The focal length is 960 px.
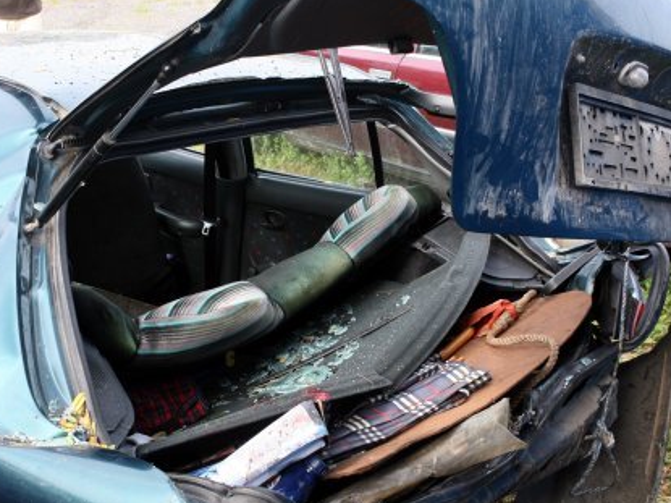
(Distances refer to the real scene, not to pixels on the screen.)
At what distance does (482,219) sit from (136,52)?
1544mm

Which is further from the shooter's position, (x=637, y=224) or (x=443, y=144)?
(x=443, y=144)

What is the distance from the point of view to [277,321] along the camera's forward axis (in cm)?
249

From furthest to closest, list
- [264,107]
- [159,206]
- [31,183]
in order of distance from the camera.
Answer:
[159,206], [264,107], [31,183]

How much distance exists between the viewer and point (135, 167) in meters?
3.12

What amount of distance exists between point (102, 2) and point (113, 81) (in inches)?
635

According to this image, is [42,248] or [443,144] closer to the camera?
[42,248]

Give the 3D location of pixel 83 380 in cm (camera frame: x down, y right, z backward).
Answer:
(26, -50, -187)

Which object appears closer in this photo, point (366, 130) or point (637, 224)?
point (637, 224)

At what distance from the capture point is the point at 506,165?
6.19 feet

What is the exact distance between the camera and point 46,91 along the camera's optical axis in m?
2.52

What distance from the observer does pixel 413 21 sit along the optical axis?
218 centimetres

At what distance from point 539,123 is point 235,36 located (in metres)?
0.61

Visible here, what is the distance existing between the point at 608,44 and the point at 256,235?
1.72 m

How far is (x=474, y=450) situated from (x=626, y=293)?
2.53ft

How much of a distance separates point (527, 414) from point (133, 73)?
1.14m

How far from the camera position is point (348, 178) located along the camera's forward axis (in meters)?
3.43

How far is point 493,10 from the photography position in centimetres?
181

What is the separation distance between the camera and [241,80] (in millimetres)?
2616

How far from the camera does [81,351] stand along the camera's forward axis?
1.95 meters

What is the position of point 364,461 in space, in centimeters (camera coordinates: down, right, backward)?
(44, 6, -200)

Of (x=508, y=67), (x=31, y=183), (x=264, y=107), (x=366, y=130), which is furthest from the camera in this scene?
(x=366, y=130)

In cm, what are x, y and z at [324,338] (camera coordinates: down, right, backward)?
(25, -3, -273)
